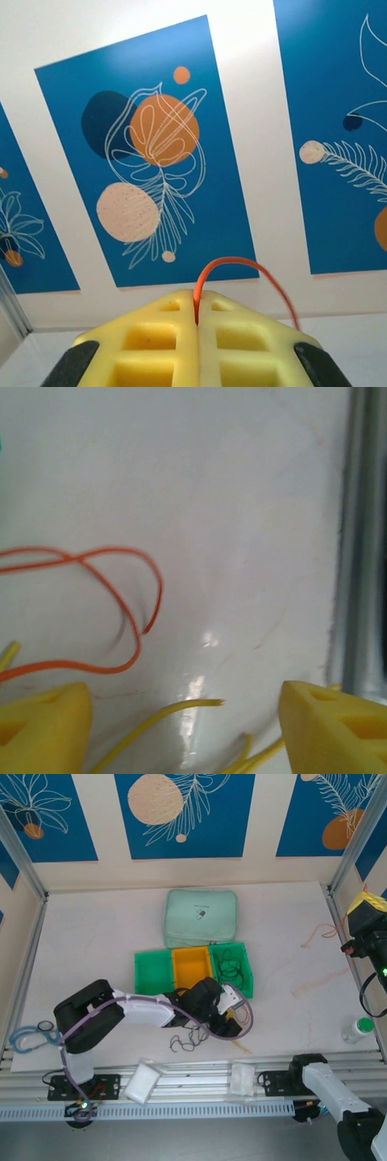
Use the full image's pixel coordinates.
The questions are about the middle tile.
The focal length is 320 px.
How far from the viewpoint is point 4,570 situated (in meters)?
0.120

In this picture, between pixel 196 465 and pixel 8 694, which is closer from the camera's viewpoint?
pixel 8 694

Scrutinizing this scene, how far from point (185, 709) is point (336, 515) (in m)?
0.166

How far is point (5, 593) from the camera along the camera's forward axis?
118 mm

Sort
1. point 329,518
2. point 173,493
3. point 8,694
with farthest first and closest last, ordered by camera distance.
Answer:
1. point 329,518
2. point 173,493
3. point 8,694

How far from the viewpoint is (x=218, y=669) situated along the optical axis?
145 mm

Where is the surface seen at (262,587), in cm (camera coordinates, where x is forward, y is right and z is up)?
(17.2, 3.7, -0.4)

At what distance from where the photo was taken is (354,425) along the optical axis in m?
0.274

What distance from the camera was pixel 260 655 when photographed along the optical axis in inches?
6.20

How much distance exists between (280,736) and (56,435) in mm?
177

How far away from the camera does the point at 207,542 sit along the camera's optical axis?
0.166 m

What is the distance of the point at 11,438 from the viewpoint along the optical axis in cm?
13.9

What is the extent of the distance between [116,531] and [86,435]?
0.178ft

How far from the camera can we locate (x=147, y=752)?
0.121 metres

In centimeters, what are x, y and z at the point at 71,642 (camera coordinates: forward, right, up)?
(12.2, -4.8, -2.5)

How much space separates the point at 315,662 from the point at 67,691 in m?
0.133

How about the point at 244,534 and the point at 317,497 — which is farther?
the point at 317,497
